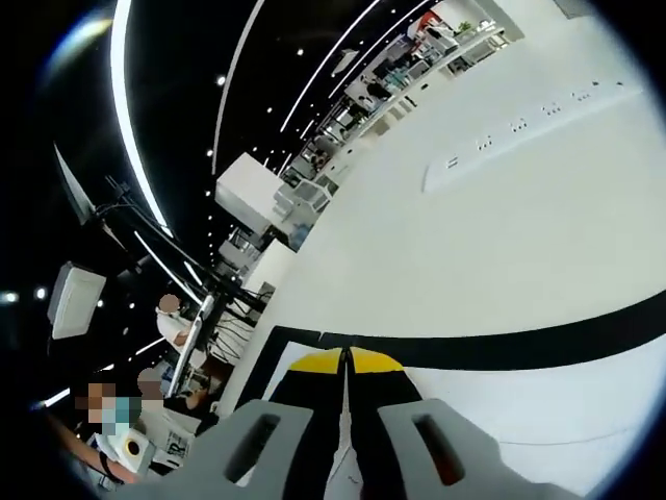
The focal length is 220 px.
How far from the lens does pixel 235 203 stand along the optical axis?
4.060 m

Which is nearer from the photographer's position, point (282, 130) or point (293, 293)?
point (293, 293)

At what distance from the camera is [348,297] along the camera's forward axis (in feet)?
0.683

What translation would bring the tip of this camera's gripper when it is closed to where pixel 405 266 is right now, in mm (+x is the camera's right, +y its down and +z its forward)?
(45, -53, 38)

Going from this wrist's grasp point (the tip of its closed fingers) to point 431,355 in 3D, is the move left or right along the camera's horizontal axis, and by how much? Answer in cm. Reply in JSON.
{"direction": "right", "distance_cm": 4.1}

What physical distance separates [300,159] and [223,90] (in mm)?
2865

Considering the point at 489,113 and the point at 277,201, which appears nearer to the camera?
the point at 489,113

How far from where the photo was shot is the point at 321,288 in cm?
28.5

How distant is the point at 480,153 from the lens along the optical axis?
6.28 inches

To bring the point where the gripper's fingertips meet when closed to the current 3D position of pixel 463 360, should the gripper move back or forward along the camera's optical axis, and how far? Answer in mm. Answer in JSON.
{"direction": "back", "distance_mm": 47}

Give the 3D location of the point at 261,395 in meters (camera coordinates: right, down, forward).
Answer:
(-0.099, 0.174, 0.219)

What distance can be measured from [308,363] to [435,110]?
0.512m

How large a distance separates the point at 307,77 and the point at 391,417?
5.573m

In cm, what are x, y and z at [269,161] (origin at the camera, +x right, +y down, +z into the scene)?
(-186.6, -239.1, 509.0)

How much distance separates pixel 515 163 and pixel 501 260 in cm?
8.7

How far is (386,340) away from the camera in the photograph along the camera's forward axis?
0.130 m

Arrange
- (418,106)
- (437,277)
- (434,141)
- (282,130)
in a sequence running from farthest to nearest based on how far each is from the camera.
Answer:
(282,130)
(418,106)
(434,141)
(437,277)

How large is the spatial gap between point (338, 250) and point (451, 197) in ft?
0.607

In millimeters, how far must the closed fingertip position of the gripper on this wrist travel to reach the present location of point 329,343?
60

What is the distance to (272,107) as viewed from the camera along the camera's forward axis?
12.500 ft

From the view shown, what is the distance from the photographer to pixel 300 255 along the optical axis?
1.777 feet

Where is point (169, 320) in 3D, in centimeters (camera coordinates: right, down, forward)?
(-175.6, 66.6, 165.6)

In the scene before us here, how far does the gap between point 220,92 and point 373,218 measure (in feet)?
11.685

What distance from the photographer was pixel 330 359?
0.093m

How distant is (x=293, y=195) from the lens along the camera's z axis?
3.509 m

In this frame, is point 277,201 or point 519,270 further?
point 277,201

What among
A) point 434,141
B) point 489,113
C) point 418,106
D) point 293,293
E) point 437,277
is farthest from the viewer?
point 418,106
